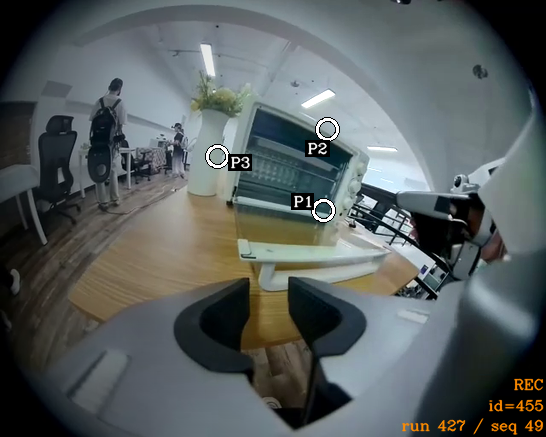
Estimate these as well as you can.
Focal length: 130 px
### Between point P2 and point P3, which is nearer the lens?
point P2

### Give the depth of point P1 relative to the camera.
0.407 metres

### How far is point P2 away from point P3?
0.303 metres

